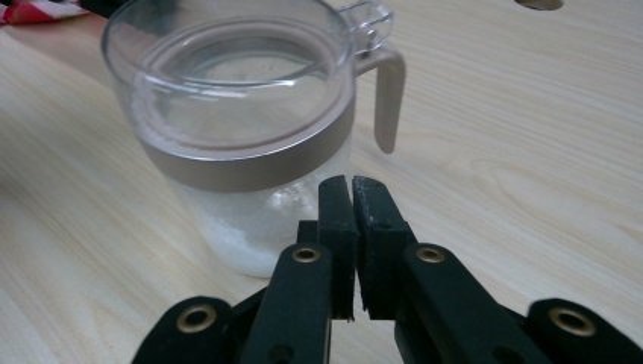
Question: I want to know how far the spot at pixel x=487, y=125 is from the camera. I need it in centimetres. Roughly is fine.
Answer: 23 centimetres.

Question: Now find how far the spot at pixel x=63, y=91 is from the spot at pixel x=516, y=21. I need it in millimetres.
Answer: 403 millimetres.

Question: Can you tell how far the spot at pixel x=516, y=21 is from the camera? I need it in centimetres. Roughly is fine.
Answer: 31 centimetres.

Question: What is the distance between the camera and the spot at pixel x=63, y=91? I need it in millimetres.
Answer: 256 millimetres.

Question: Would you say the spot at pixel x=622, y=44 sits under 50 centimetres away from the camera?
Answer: Yes.

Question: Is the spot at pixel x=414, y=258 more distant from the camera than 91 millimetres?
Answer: No.

